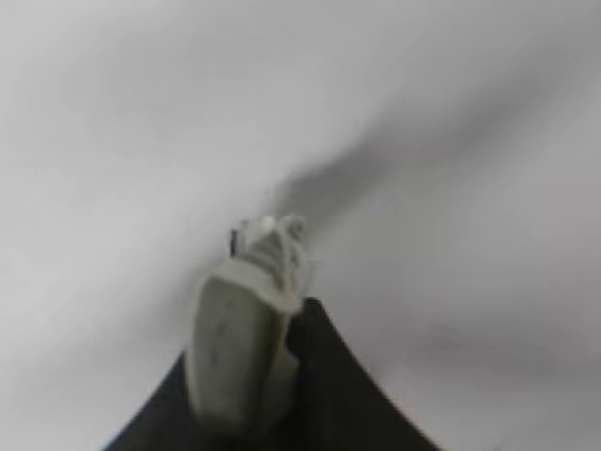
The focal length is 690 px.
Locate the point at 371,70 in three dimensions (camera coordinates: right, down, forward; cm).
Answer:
(1.2, -2.7, 11.9)

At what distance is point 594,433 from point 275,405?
0.296 ft

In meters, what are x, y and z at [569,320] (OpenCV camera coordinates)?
(0.055, 0.019, 0.144)

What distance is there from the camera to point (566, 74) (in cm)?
11.9

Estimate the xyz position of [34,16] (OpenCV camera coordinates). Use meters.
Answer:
(-0.045, -0.036, 0.115)

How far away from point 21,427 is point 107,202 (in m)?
0.068

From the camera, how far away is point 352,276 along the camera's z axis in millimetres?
140

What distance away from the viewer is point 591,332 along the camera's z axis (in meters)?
0.145

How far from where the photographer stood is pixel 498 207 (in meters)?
0.132

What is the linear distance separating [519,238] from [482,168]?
1.7 centimetres

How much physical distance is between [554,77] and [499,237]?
3.2 cm

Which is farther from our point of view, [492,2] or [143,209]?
[143,209]

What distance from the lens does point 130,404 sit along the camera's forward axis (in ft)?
0.520

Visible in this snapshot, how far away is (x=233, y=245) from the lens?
13.7cm

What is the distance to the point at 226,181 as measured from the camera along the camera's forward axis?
13.0 cm

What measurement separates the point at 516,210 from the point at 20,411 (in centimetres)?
12.0

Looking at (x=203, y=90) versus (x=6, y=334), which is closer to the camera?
(x=203, y=90)

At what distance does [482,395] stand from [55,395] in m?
0.097

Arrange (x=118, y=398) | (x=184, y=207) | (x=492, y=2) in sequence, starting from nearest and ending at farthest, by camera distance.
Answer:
(x=492, y=2) < (x=184, y=207) < (x=118, y=398)

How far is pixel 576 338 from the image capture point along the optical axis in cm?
14.6

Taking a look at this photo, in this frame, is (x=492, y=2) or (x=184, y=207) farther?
(x=184, y=207)

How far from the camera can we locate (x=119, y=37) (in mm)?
117

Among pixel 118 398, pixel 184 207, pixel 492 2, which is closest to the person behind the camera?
pixel 492 2
